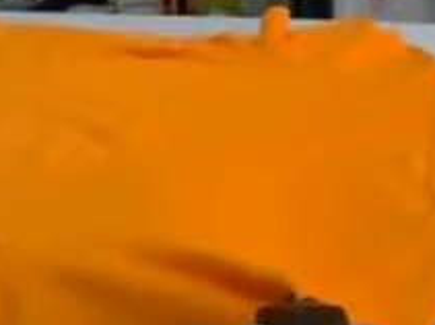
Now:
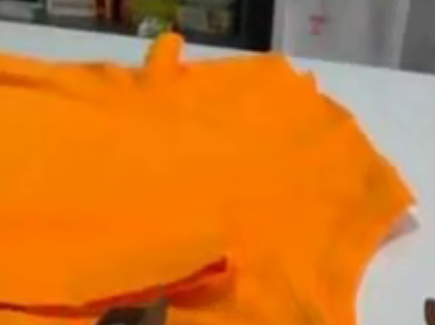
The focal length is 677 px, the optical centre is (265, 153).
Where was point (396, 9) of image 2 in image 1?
out of view
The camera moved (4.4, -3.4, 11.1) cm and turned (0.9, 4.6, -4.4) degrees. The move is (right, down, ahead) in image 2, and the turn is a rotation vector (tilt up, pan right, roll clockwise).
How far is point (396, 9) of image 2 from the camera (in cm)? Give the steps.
Same point in image 1: out of view, so can't triangulate
Depth by eye ~ 148.7 cm
